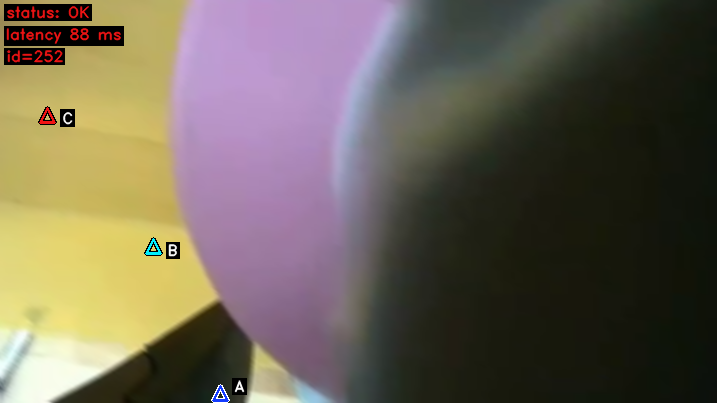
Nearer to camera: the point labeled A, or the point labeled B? The point labeled A is nearer.
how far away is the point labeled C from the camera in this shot Approximately 6.3 inches.
